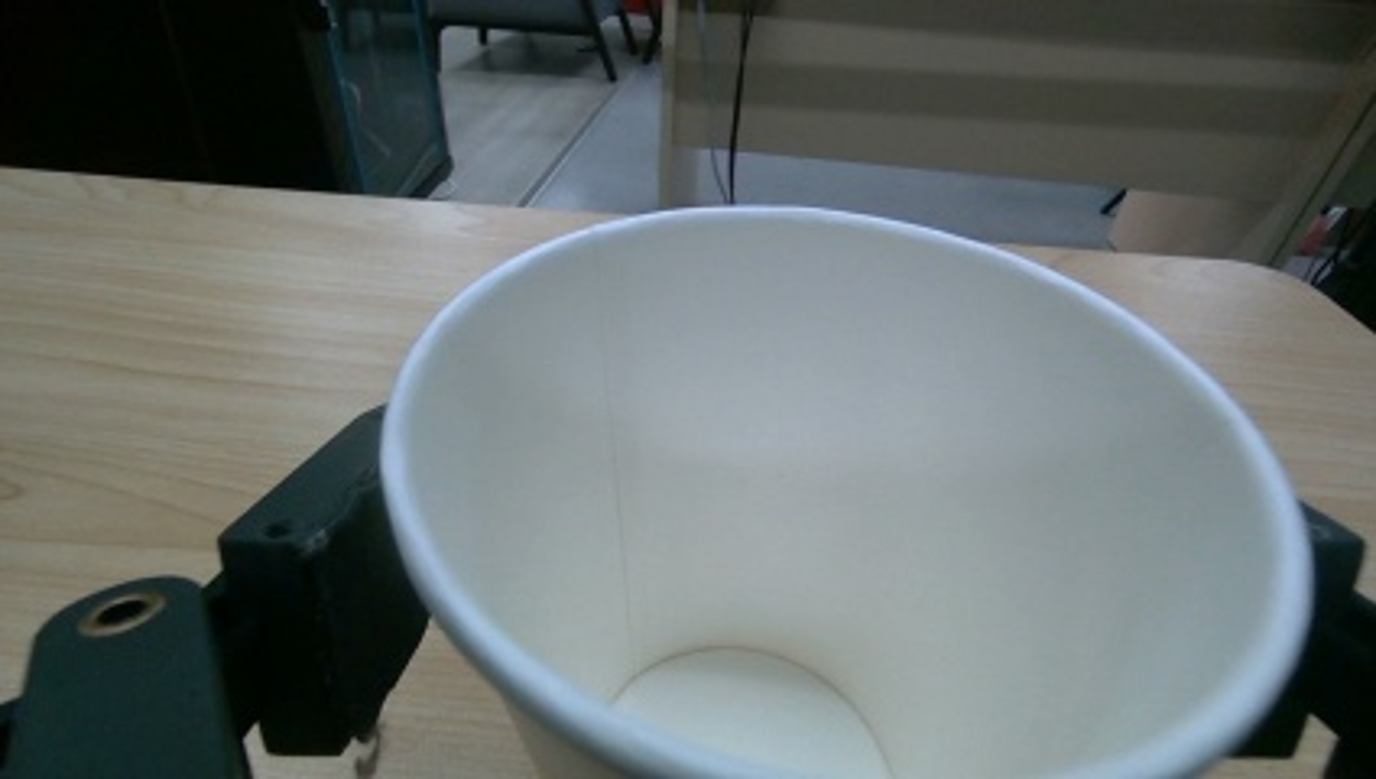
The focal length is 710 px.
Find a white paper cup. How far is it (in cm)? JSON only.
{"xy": [845, 488], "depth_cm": 9.8}
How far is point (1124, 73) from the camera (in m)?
1.210
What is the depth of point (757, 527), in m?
0.105
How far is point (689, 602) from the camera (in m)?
0.114
